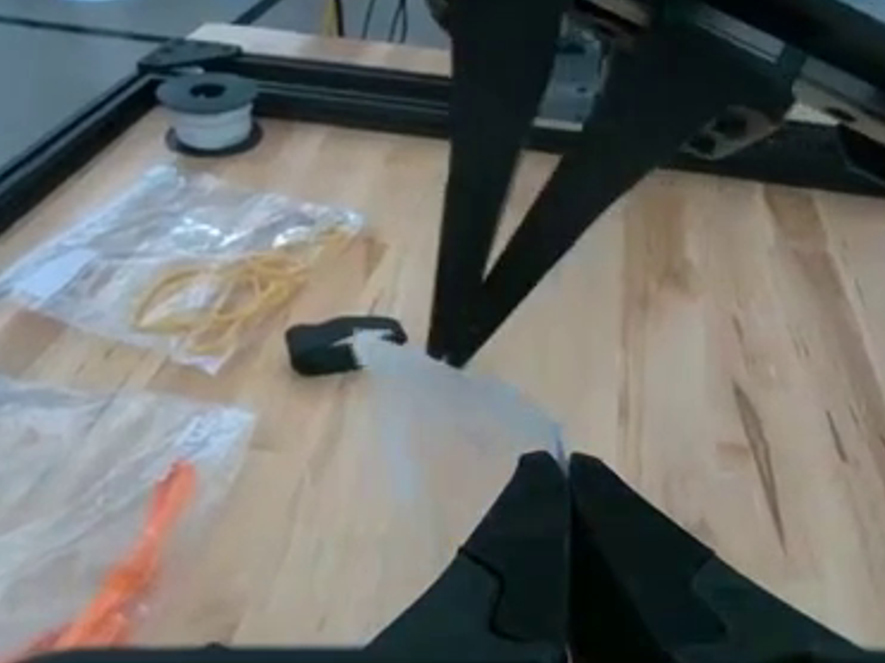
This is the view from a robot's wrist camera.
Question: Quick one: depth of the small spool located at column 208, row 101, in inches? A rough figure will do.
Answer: 21 in

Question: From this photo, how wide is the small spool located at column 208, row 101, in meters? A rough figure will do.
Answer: 0.05 m

